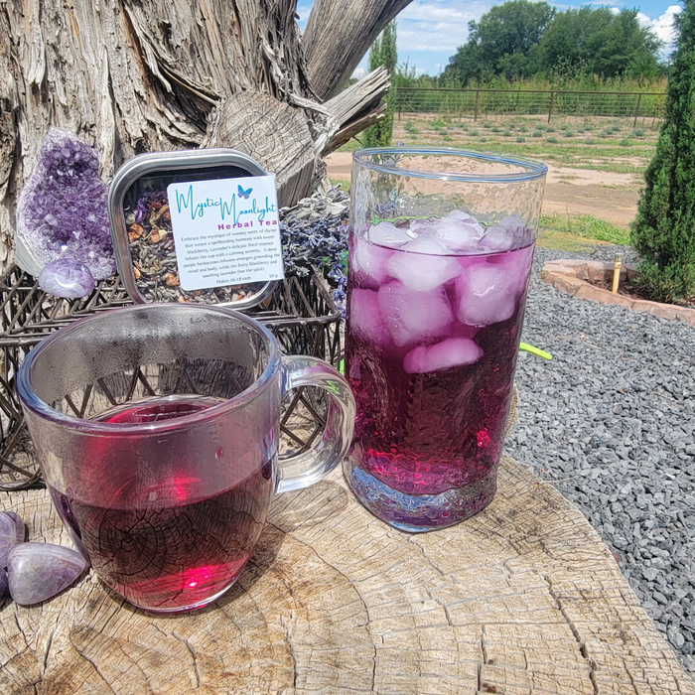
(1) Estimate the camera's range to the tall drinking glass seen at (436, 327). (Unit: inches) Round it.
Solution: ~15 inches
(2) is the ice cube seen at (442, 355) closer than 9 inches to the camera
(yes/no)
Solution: no
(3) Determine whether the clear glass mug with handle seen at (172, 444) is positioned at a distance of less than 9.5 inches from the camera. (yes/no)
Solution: no
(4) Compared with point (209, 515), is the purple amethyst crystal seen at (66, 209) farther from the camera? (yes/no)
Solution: yes
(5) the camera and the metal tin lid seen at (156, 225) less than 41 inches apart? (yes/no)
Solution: yes
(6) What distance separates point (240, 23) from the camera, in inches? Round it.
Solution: ~20 inches
